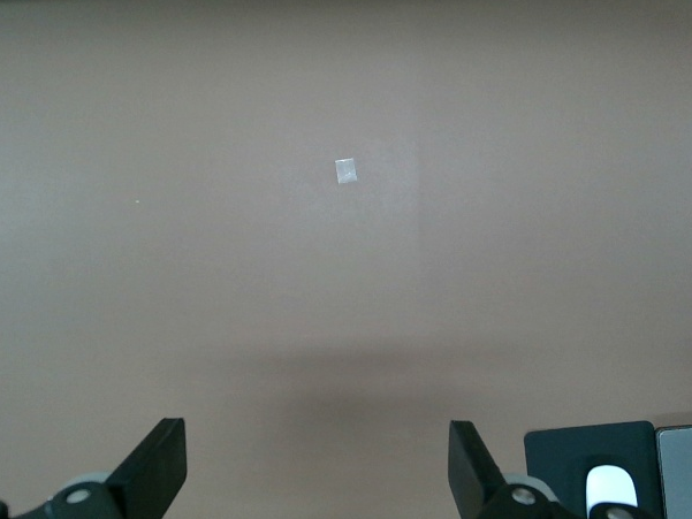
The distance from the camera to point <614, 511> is 96 mm.
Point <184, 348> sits 591 mm from the camera.
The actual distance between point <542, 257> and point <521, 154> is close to 132 mm.
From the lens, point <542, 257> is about 562 mm away.
